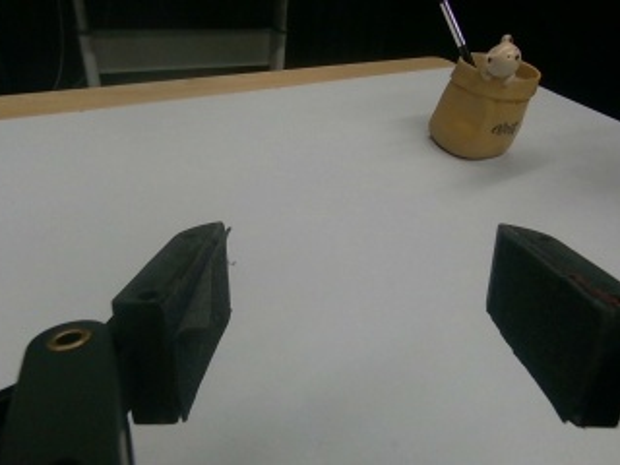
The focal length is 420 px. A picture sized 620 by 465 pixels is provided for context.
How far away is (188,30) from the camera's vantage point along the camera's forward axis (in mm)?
1602

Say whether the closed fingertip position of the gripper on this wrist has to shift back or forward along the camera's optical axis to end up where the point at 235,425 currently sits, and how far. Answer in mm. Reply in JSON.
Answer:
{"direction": "forward", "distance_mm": 65}

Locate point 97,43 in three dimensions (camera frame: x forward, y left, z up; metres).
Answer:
(1.480, 0.742, 0.661)

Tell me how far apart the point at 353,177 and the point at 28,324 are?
24.0cm

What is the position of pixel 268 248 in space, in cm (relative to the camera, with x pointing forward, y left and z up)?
(26.6, 2.6, -1.0)

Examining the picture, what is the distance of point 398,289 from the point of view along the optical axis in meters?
0.253

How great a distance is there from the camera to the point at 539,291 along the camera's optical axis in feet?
0.267

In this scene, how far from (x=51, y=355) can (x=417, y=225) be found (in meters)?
0.271

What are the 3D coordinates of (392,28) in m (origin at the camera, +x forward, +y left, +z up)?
(1.709, -0.338, 0.837)

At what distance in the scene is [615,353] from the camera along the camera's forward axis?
2.64 inches

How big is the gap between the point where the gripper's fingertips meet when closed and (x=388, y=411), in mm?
111

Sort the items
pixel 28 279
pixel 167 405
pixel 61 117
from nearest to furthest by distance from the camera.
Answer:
pixel 167 405 < pixel 28 279 < pixel 61 117

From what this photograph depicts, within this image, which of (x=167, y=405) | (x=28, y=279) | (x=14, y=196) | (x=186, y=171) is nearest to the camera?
(x=167, y=405)

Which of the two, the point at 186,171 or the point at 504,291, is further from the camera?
the point at 186,171

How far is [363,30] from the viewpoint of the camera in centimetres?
177.2

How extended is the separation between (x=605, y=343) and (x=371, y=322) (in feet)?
0.552

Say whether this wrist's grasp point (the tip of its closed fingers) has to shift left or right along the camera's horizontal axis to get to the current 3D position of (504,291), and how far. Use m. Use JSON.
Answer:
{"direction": "right", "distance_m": 0.032}

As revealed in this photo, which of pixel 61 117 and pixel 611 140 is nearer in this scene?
pixel 61 117

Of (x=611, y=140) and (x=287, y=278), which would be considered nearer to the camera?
(x=287, y=278)

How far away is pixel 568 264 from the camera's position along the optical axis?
7.9 centimetres

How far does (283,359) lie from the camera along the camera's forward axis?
20.6 cm

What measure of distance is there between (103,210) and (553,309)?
267 mm

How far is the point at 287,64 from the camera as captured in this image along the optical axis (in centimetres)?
183.5

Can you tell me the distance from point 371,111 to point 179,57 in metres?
1.430

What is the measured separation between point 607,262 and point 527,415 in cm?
16.5

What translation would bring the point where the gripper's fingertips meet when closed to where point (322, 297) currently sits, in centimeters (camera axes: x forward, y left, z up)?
(12.8, 0.5, -3.0)

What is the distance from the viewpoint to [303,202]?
310 mm
